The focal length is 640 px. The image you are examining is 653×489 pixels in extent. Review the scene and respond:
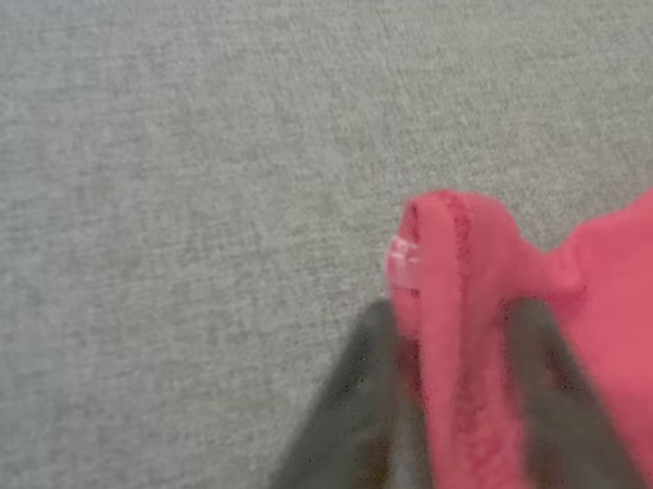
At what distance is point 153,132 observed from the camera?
0.138 m

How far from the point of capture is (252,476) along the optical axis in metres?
0.101

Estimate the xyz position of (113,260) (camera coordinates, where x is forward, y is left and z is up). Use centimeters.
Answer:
(12.2, 3.7, -0.3)

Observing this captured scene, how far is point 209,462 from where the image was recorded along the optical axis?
0.337 feet

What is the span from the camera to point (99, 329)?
0.377 ft

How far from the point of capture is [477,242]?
92 millimetres

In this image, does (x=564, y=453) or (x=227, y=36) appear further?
(x=227, y=36)

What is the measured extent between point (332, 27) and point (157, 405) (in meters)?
0.098

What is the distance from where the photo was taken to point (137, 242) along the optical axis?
0.124 meters

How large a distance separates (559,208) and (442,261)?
51mm

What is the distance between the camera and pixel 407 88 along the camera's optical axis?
14.7 centimetres

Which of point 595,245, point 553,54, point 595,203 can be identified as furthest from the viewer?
point 553,54

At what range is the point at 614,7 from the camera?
0.167m

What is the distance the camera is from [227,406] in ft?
0.351

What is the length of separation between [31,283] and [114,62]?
0.056 m

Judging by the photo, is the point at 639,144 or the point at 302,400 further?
the point at 639,144

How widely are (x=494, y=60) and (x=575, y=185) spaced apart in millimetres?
41

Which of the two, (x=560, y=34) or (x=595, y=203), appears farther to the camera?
(x=560, y=34)

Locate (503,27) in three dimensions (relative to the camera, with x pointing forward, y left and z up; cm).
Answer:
(16.0, -4.5, 5.6)

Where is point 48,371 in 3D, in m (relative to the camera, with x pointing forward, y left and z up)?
(0.111, 0.044, -0.021)

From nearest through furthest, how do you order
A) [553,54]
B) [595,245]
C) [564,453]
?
[564,453] → [595,245] → [553,54]

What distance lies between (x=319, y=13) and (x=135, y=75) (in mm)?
46
